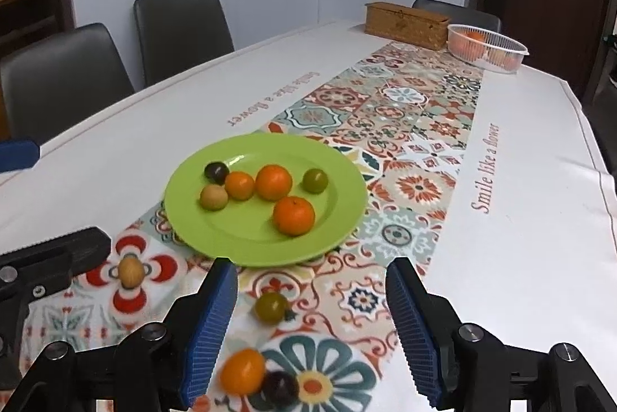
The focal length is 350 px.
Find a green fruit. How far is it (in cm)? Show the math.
Position in the image: (271, 308)
Edge pixels: (256, 300), (288, 316)
Size in pixels = √((288 − 256)² + (316 − 300)²) = 36 px
Physical size ≈ 2.8 cm
Distance from the camera = focal length × physical size ÷ size in pixels = 350 × 2.8 ÷ 36 = 27.2 cm
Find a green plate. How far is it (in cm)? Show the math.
Position in the image: (341, 220)
Edge pixels: (162, 200), (367, 200)
Size in pixels = 367 − 162 = 205 px
Physical size ≈ 21.7 cm
Distance from the camera = focal length × physical size ÷ size in pixels = 350 × 21.7 ÷ 205 = 37.0 cm
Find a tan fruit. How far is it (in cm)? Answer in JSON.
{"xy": [130, 271], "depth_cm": 26.6}
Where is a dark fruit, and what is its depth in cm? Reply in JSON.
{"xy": [280, 388], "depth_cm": 19.7}
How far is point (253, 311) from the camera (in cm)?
27.0
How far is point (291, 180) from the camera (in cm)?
37.4
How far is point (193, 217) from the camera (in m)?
0.33
